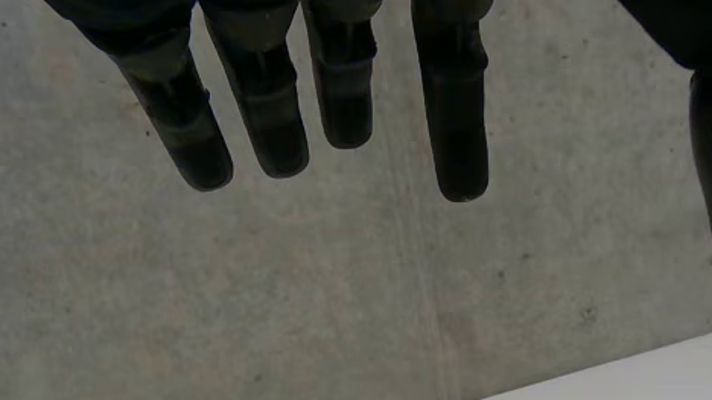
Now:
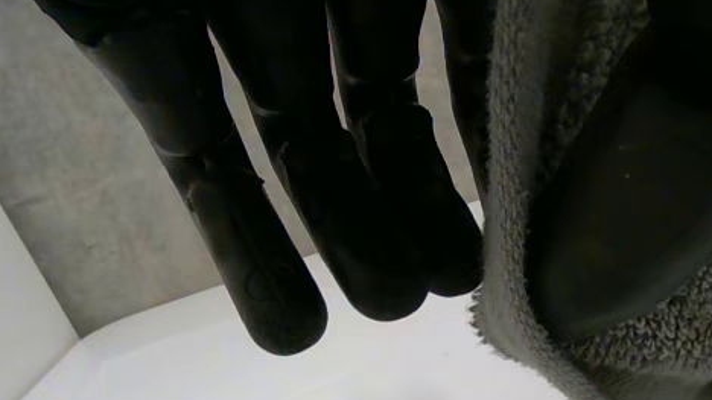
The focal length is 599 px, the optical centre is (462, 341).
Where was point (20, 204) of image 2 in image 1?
out of view
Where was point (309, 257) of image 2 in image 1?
out of view
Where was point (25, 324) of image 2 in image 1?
out of view
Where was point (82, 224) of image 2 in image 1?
out of view
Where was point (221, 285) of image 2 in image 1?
out of view
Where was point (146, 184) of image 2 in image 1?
out of view
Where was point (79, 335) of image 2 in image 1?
out of view
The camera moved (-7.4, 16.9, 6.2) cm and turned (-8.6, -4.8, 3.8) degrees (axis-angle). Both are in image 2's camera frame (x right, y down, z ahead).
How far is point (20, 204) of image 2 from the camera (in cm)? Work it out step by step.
In image 1: out of view, so can't triangulate
Depth ≈ 57.5 cm
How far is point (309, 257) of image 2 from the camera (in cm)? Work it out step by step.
In image 1: out of view, so can't triangulate
Depth ≈ 64.2 cm
